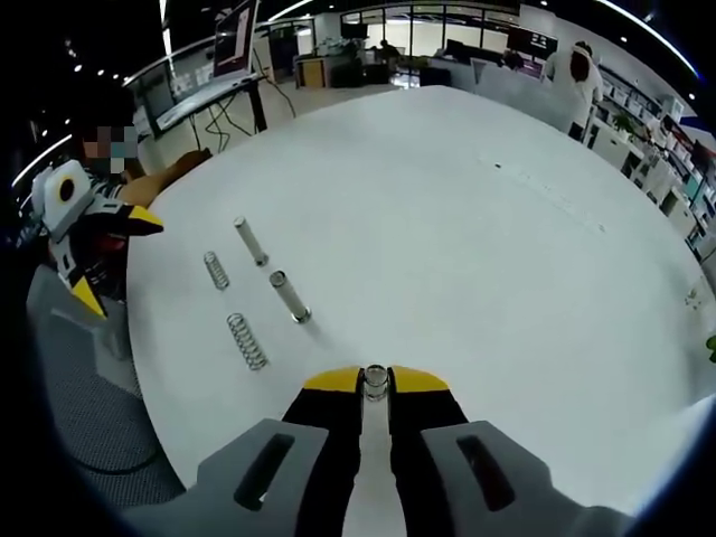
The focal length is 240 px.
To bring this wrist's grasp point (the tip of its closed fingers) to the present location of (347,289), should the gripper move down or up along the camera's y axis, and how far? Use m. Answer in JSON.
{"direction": "up", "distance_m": 0.042}

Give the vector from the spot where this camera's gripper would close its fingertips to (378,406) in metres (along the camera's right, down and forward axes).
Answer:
(0.005, 0.037, 0.022)

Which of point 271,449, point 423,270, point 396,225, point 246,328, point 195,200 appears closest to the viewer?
point 271,449

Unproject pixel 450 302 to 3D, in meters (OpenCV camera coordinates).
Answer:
(0.073, 0.031, 0.196)

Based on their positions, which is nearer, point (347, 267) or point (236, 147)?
point (347, 267)

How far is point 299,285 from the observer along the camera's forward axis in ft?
0.704

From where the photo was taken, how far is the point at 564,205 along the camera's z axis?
11.14 inches

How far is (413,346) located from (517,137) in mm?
608

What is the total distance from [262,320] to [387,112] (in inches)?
22.08

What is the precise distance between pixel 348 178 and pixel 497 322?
0.863ft

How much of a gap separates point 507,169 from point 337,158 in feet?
0.977

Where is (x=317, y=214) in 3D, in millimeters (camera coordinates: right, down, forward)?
(-58, -64, 275)

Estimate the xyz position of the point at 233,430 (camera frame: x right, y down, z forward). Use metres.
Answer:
(-0.106, 0.130, 0.133)

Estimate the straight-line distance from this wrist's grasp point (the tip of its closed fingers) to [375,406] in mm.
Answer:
44

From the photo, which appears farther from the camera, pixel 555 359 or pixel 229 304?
pixel 229 304

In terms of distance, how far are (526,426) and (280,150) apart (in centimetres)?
53.9

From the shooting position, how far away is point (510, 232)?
24.5 cm

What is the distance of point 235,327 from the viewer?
19.0cm

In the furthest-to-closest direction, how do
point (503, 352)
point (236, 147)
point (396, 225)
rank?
point (236, 147) → point (396, 225) → point (503, 352)

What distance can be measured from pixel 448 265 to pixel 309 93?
181.56 inches

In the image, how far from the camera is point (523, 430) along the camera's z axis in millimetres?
120

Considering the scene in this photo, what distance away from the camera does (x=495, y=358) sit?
0.161 m

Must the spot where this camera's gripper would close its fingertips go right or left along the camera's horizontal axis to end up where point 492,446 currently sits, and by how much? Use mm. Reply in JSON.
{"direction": "right", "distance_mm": 30}

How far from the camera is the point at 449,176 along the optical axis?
0.318 meters

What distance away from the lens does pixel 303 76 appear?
3509mm

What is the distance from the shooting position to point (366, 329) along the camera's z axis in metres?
0.186

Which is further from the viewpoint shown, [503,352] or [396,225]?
[396,225]
